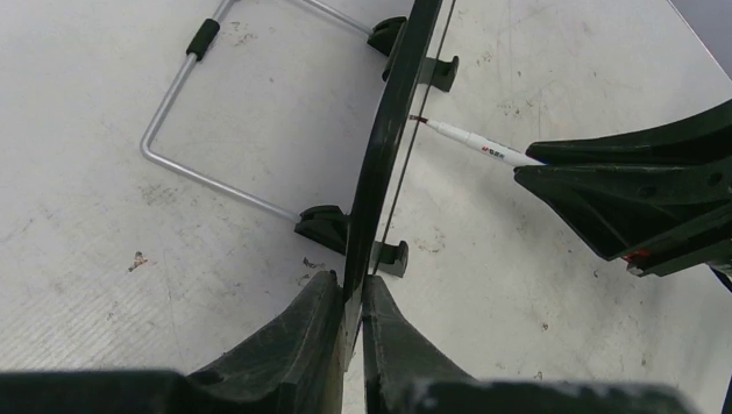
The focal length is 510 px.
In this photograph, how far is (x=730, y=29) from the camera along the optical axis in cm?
66.6

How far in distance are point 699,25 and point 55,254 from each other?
0.793 meters

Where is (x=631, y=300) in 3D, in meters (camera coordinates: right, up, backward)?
(0.227, -0.080, -0.423)

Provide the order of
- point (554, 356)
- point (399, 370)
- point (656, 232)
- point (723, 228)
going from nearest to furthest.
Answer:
point (399, 370), point (723, 228), point (656, 232), point (554, 356)

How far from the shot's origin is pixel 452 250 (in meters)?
0.355

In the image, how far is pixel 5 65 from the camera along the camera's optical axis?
262mm

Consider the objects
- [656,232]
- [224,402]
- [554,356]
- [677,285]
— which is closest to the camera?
[224,402]

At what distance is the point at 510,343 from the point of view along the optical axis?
352 millimetres

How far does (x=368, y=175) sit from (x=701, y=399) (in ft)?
1.530

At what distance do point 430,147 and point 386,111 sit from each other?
0.278m

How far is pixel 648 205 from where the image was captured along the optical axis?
0.274 m

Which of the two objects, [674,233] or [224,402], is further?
[674,233]

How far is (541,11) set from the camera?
494mm

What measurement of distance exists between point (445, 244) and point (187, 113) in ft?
0.617

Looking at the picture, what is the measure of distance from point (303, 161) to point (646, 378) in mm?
329

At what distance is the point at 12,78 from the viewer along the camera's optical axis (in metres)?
0.261

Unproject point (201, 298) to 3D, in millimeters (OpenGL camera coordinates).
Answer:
(-88, -49, -268)

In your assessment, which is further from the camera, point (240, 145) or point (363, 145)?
point (363, 145)

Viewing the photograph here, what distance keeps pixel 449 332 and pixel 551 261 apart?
0.118m

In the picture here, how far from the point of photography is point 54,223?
248mm

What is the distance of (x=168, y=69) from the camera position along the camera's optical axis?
302 mm

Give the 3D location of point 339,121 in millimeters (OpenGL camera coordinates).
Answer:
(-18, 58, -345)

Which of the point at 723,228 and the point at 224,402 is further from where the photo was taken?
the point at 723,228
